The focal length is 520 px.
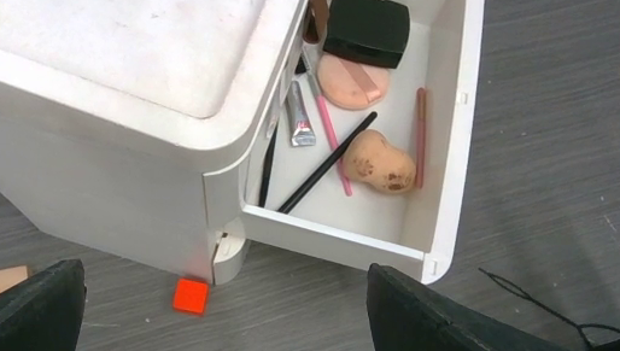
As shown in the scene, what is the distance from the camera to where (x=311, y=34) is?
12.80 inches

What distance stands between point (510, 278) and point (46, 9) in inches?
16.66

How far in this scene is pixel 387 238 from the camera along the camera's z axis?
0.393 meters

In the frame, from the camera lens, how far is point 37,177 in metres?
0.298

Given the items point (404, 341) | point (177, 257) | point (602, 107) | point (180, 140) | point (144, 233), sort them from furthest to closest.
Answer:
point (602, 107)
point (177, 257)
point (144, 233)
point (180, 140)
point (404, 341)

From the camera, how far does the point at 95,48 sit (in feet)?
0.788

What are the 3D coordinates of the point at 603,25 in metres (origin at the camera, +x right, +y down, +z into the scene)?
(0.311, -0.159, 0.621)

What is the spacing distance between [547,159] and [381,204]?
0.224 meters

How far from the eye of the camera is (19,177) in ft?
1.011

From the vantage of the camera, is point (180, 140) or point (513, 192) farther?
point (513, 192)

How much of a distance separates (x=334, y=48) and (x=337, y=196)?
0.119 metres

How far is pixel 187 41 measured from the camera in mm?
249

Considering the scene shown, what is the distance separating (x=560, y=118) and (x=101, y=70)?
1.552 ft

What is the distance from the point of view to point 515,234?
0.502m

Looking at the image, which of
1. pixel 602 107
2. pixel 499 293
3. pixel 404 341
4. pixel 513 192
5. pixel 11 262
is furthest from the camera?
pixel 602 107

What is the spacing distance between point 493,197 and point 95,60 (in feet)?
1.290

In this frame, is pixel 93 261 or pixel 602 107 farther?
pixel 602 107

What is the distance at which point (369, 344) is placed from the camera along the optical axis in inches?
17.26

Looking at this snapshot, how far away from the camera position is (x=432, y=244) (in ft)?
1.071

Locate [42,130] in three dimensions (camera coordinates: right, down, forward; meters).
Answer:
(-0.126, -0.022, 0.233)

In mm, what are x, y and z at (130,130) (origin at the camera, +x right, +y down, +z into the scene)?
(-75, -19, 210)

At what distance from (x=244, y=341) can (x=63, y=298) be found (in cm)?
32.0

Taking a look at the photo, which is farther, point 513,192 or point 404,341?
point 513,192
